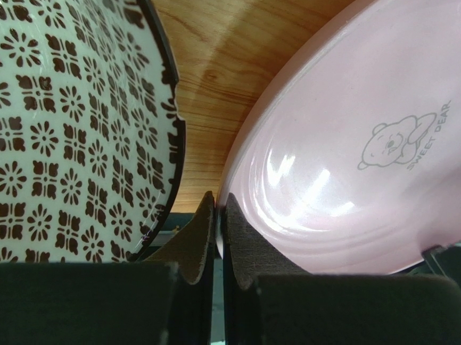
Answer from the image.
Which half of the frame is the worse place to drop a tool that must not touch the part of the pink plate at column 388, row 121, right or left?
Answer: right
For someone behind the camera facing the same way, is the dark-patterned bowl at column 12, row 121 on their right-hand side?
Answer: no
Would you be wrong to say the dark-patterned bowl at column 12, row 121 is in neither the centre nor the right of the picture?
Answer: no
